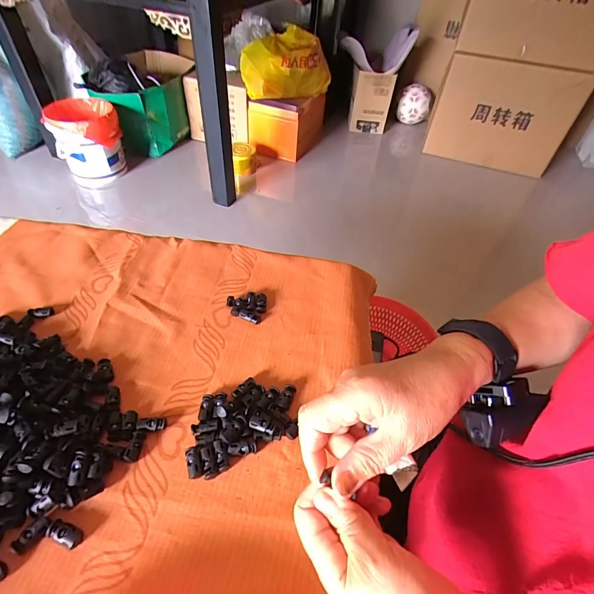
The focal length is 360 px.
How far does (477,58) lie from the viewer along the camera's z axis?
5.654 ft

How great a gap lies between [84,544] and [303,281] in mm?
366

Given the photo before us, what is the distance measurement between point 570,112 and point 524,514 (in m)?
2.195

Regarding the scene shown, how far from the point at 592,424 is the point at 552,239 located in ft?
8.102

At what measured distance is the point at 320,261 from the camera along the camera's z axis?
537 mm

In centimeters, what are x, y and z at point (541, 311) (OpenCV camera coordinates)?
(21.9, 1.3, 32.1)

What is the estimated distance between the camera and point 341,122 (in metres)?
2.088

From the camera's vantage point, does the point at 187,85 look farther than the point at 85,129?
Yes

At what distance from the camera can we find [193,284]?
1.628 feet

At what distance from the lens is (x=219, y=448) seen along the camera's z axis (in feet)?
1.112

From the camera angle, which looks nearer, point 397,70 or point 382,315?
point 382,315

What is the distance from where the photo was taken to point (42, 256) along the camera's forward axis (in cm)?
51.9

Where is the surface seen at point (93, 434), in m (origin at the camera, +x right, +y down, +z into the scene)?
(-0.193, 0.131, 0.341)

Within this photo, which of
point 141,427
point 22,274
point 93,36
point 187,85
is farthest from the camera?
point 93,36

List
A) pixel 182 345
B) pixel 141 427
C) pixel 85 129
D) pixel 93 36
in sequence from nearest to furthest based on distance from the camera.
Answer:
1. pixel 141 427
2. pixel 182 345
3. pixel 85 129
4. pixel 93 36

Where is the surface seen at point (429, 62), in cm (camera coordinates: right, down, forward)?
(81.8, -145.0, 221.8)

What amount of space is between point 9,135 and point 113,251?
1.580m

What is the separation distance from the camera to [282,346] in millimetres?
434

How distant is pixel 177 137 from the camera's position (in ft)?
5.586

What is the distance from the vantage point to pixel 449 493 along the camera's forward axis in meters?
0.325

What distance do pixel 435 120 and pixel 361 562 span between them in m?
2.267

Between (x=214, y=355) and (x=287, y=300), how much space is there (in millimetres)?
123

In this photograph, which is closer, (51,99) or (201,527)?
(201,527)
